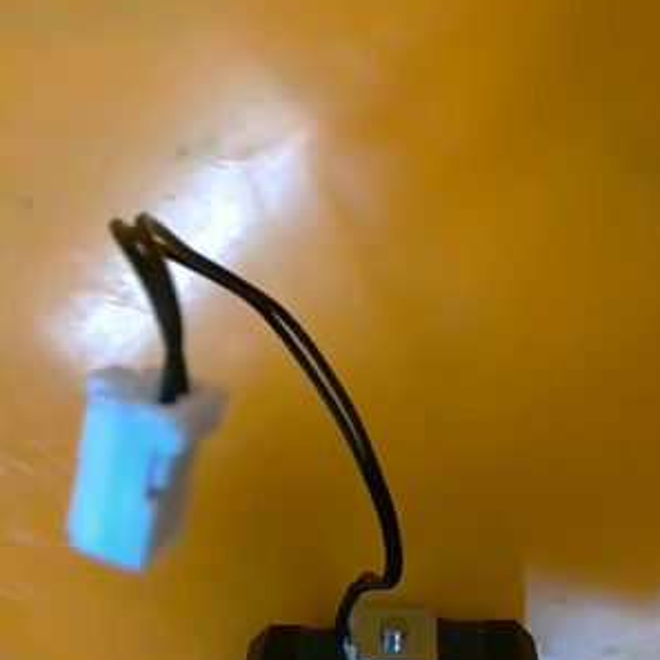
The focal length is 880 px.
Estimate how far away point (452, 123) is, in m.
0.09
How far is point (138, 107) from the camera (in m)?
0.09
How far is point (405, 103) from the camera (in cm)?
9.0
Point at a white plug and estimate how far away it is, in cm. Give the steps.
Position in the image: (134, 467)
Endpoints: (79, 457), (187, 481)
Apparent span = sqrt((187 - 79)**2 + (481 - 457)**2) = 111 px
Real span ~ 1.3 cm
Distance from the camera = focal length * real span / apparent span = 880 * 1.3 / 111 = 10.3 cm
